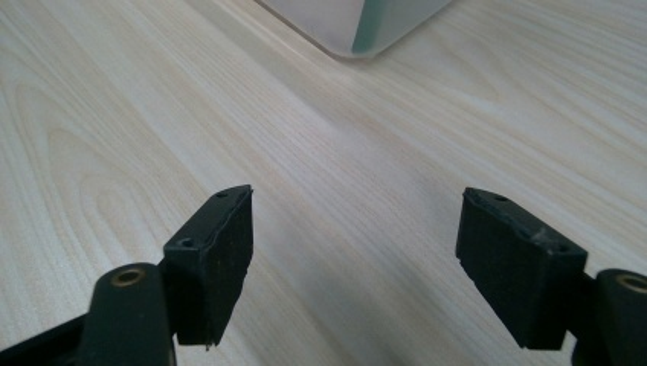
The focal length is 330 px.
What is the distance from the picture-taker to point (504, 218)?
7.8cm

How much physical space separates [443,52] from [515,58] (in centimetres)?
3.7

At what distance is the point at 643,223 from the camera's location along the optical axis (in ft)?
0.43

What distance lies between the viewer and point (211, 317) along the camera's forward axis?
0.223ft

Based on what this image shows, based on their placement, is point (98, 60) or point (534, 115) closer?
point (534, 115)

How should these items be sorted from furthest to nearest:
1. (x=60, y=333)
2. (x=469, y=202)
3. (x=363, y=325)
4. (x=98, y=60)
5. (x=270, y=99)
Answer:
(x=98, y=60), (x=270, y=99), (x=363, y=325), (x=469, y=202), (x=60, y=333)

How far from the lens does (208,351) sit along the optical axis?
0.12 m

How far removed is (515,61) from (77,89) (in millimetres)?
235

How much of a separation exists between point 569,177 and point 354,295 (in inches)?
4.19

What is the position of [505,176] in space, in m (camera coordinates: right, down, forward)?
(0.079, -0.003, 0.144)

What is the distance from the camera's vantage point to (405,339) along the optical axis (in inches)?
4.57

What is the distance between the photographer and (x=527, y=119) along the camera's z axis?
0.514ft

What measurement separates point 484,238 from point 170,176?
0.427ft

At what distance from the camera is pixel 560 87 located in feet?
0.54

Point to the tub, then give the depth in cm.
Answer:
(359, 26), 14.8 cm

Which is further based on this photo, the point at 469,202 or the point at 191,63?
the point at 191,63

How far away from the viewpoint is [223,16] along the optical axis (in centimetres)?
20.0

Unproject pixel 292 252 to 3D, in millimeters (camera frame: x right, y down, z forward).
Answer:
(-12, 28, 132)
